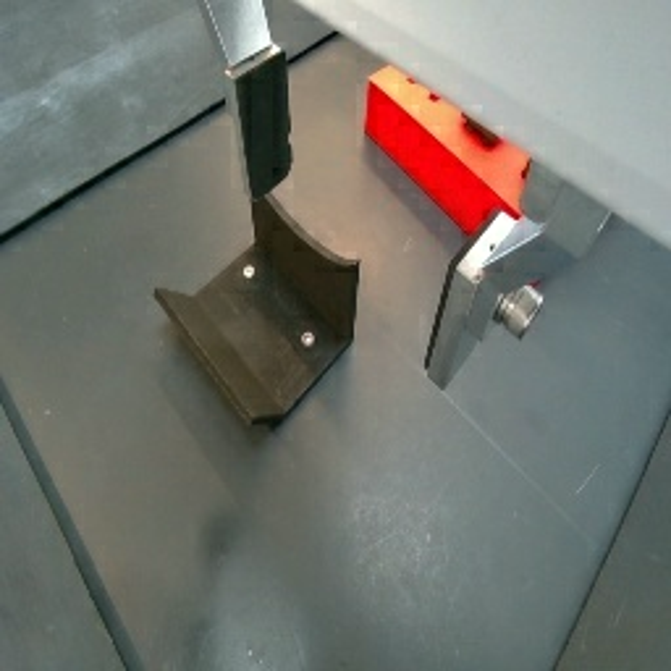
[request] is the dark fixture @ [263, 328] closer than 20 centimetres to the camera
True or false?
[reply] false
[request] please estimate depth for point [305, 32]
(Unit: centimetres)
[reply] about 54.3 centimetres
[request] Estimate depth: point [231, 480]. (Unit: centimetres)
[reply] about 29.2 centimetres
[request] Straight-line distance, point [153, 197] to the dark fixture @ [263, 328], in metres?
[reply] about 0.180 metres
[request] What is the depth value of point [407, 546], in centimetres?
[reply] about 27.4 centimetres
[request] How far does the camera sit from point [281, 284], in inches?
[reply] about 14.2 inches
